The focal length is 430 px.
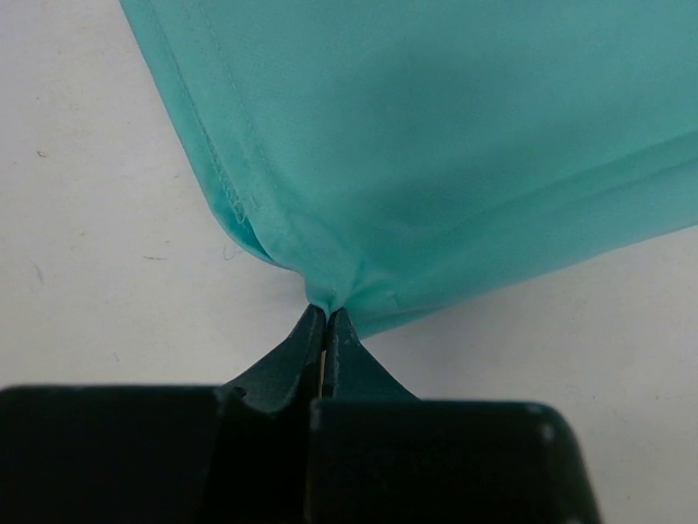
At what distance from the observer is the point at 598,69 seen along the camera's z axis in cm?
14.6

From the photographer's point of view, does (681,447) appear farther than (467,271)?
Yes

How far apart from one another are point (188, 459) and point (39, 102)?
7.10 inches

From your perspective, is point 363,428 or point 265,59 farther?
point 265,59

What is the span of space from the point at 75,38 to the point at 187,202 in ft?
0.221

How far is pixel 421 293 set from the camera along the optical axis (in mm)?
175

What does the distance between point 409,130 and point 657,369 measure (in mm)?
150

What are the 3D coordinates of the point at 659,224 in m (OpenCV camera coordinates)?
(0.120, -0.016, 0.162)

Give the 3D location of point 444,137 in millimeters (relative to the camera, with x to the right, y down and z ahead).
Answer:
(36, -47, 157)

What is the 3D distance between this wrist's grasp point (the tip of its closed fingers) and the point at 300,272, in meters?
0.034

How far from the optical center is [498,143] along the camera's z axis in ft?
0.514

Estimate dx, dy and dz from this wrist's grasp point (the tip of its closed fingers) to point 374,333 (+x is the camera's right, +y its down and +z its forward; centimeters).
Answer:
(1.8, 1.2, 3.5)

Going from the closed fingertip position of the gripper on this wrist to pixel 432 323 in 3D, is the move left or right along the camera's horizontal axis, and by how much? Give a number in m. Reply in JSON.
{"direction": "right", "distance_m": 0.042}

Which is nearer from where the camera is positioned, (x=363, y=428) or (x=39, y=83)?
(x=363, y=428)

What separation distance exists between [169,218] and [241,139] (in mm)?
44

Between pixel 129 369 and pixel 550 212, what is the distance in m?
0.197

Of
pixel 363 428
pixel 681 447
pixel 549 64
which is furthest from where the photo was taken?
pixel 681 447

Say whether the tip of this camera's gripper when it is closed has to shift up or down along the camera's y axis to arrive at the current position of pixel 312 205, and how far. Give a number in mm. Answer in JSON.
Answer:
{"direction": "up", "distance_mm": 41}

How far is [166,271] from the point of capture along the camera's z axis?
0.593ft

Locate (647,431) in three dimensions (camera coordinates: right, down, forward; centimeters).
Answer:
(14.0, 7.8, 19.6)

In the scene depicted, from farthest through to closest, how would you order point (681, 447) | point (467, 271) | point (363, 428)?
point (681, 447), point (467, 271), point (363, 428)

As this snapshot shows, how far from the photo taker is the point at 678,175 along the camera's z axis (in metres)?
0.156

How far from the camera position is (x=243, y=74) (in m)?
0.155

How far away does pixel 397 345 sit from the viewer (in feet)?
0.614

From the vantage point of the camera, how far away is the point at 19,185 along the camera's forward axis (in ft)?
0.559

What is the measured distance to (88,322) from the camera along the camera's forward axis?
19.2cm

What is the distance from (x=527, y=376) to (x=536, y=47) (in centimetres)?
13.3
